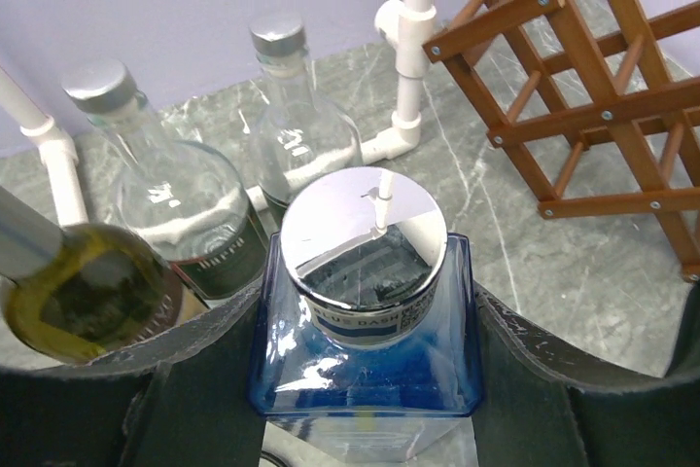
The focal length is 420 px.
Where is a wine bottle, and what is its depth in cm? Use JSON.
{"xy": [91, 294], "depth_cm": 20.6}
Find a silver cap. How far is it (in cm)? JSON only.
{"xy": [100, 85], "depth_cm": 21.9}
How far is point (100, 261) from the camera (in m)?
0.207
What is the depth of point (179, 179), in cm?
29.1
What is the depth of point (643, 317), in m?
0.410
